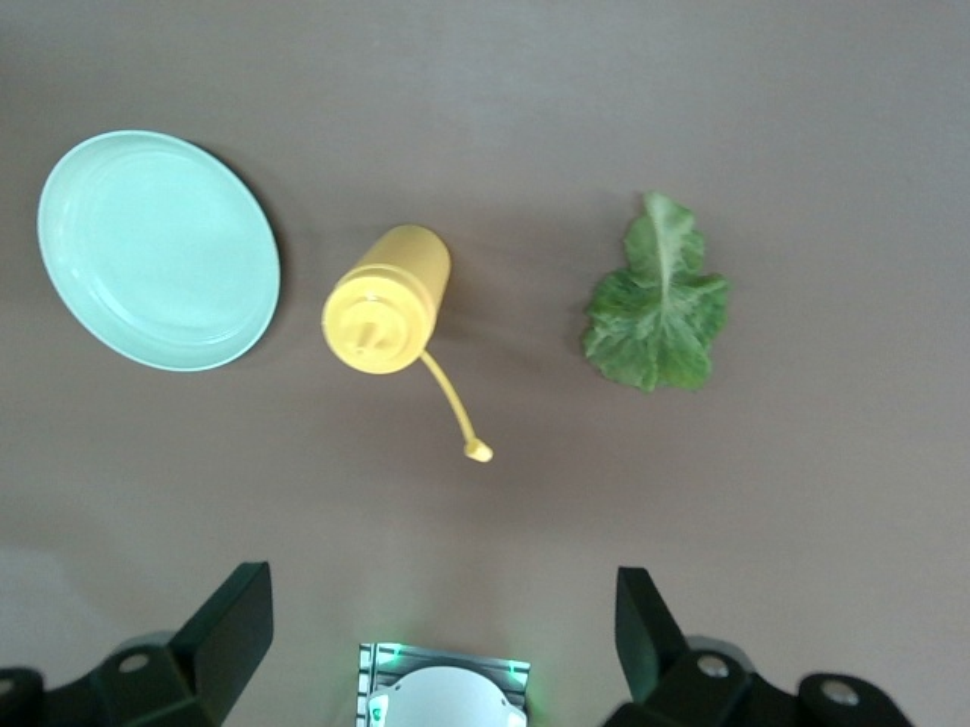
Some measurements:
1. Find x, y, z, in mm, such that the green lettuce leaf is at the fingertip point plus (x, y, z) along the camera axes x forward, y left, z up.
(317, -147, 105)
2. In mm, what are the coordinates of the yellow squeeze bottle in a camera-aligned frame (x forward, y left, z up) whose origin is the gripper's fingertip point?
(169, 51, 88)
